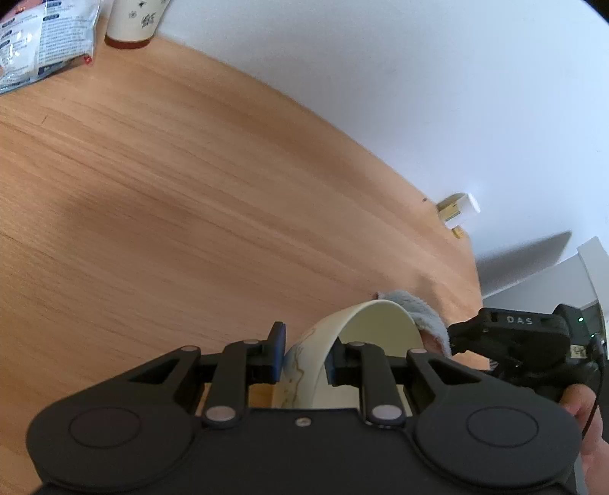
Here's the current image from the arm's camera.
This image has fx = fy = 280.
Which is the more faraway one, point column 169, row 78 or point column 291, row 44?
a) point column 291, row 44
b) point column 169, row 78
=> a
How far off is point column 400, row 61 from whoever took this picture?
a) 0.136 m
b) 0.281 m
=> b
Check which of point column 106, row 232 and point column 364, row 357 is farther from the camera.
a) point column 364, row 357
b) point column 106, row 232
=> b
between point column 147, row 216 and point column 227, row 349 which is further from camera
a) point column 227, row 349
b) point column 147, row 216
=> b
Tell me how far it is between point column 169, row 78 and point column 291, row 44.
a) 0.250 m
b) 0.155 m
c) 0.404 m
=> b
